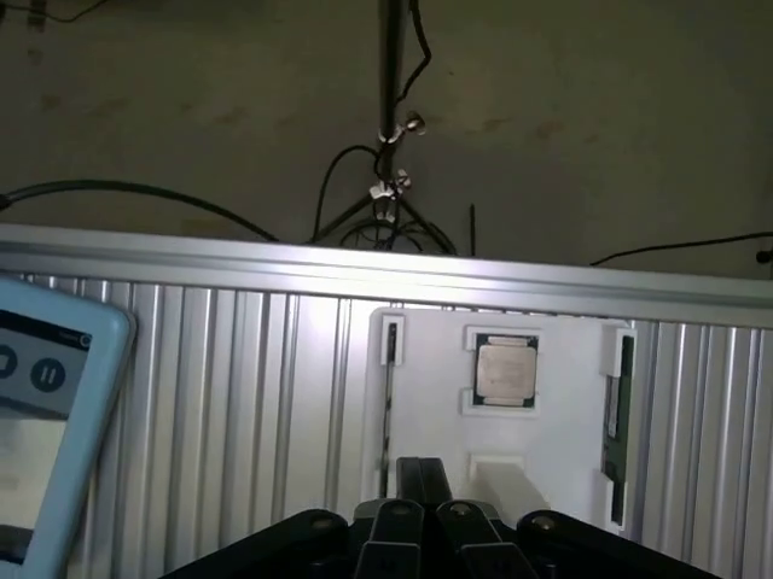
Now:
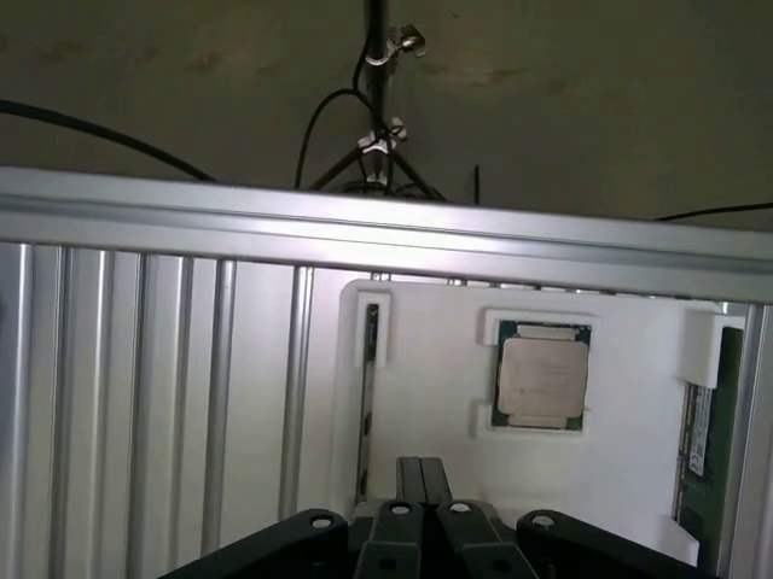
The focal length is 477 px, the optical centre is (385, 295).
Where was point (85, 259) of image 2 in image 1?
[197, 295]
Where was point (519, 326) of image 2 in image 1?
[490, 337]
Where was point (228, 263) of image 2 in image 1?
[293, 296]
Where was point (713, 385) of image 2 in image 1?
[618, 375]
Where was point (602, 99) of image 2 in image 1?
[583, 143]
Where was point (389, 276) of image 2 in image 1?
[402, 305]
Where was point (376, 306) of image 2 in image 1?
[395, 325]
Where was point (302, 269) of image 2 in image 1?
[343, 300]
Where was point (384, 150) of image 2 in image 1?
[392, 196]
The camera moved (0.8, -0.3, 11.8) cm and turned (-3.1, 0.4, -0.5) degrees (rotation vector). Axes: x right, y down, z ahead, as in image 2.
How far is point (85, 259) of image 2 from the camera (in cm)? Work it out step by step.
In image 1: (197, 295)
Lens distortion: small
Corrected for the turn = (197, 295) rotated by (3.1, -0.4, 0.5) degrees = (193, 267)
Disparity in x = 193 - 85 = 108 px
Pixels from centre = 193 - 385 = -192 px
Depth = (focal length * move right - pixels from centre * move ahead) / disparity = (477 * 0.8 - (-192) * 11.8) / 108 = (381.6 - (-2265.6)) / 108 = 2647.2 / 108 = 24.5 cm
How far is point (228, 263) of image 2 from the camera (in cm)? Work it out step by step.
In image 1: (293, 296)
Lens distortion: small
Corrected for the turn = (293, 296) rotated by (3.1, -0.4, 0.5) degrees = (290, 269)
Disparity in x = 290 - 228 = 62 px
Pixels from centre = 290 - 385 = -95 px
Depth = (focal length * move right - pixels from centre * move ahead) / disparity = (477 * 0.8 - (-95) * 11.8) / 62 = (381.6 - (-1121)) / 62 = 1502.6 / 62 = 24.2 cm
